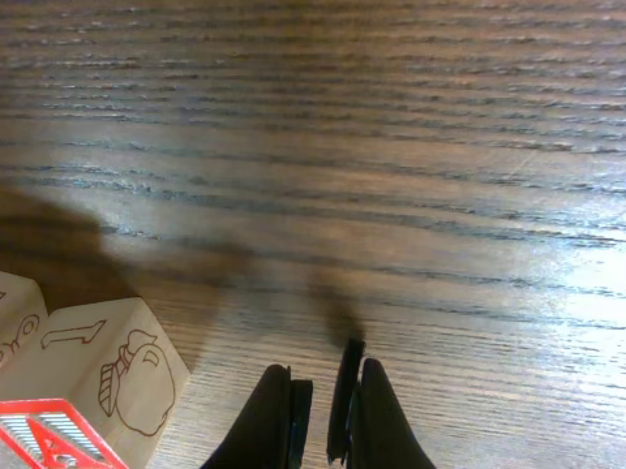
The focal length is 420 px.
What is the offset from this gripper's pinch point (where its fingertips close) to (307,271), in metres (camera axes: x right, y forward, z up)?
(0.003, -0.003, 0.026)

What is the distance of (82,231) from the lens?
96mm

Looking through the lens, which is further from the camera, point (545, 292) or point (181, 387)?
point (181, 387)

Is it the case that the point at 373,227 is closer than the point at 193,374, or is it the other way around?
the point at 373,227

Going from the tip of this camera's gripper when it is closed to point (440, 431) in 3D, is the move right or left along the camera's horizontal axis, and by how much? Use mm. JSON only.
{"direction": "right", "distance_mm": 38}

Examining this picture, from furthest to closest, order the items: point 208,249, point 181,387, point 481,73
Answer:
point 181,387 > point 208,249 > point 481,73

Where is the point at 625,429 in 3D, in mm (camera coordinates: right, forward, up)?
(73, 102, -46)

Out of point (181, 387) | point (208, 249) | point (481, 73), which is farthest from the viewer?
point (181, 387)

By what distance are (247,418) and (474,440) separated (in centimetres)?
7.6

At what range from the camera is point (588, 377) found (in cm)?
9.5

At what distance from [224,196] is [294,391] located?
0.139ft

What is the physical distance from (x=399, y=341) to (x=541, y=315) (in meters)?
0.030

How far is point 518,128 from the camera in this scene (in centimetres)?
7.0

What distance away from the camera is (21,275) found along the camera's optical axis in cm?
10.8

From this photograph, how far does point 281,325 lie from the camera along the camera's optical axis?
0.102m

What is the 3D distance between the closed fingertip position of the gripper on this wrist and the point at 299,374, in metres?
0.016

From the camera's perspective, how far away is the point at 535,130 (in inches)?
2.75

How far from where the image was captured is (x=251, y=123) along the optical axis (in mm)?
76

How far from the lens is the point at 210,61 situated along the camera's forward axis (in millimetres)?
72

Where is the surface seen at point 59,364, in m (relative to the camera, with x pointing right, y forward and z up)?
(-0.055, 0.090, -0.028)

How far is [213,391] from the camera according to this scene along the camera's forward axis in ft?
0.395

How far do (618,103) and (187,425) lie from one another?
137 mm

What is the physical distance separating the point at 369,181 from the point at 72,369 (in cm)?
7.3

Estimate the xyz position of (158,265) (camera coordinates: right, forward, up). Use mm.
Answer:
(-36, 98, -7)

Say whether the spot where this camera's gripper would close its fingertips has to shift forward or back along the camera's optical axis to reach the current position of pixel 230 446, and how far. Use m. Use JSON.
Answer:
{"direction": "back", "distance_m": 0.037}

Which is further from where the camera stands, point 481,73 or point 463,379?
point 463,379

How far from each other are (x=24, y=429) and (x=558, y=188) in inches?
4.63
